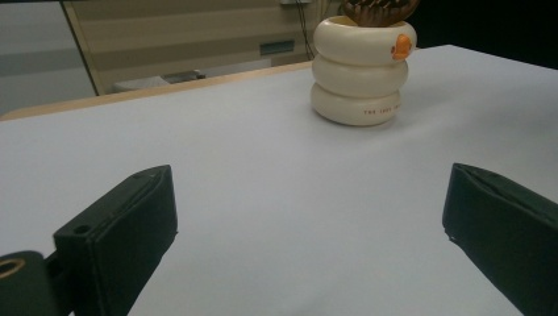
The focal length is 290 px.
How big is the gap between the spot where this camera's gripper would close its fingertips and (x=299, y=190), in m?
0.11

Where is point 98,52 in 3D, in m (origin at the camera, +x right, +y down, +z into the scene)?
(-0.750, -0.439, 1.171)

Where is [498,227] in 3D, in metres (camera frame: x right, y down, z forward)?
(0.054, 0.017, 0.069)

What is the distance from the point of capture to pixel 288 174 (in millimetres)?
242

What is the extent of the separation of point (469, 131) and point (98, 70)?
1374 mm

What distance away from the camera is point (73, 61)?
3.683ft

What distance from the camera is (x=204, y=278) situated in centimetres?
16.3

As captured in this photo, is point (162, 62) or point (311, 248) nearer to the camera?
point (311, 248)

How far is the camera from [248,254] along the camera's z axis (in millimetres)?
176

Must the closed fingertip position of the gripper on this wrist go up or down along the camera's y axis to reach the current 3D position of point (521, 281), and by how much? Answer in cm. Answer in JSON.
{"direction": "down", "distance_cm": 2.1}

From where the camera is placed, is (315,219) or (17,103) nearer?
(315,219)

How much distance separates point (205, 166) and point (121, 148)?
0.09 metres

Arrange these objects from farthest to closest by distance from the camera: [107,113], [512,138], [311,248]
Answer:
1. [107,113]
2. [512,138]
3. [311,248]

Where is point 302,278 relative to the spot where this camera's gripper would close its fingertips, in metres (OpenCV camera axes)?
(0.003, 0.061, 0.049)

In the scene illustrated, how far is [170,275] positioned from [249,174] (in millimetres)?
102

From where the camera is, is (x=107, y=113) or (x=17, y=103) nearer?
(x=107, y=113)

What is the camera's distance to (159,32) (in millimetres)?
1241

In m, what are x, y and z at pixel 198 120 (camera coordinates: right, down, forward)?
(-0.092, -0.043, 0.323)

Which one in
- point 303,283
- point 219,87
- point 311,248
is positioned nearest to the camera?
point 303,283

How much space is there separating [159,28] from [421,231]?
4.447ft

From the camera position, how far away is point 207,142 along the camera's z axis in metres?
0.28

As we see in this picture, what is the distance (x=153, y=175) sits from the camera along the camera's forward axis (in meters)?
0.08

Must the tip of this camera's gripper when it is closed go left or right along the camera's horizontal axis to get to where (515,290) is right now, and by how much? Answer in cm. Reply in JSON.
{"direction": "right", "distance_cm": 4.6}

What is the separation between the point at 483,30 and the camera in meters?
0.92

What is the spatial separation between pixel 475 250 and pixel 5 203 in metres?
0.29

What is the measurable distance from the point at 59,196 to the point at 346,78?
26.6 centimetres

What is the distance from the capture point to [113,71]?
1238 mm
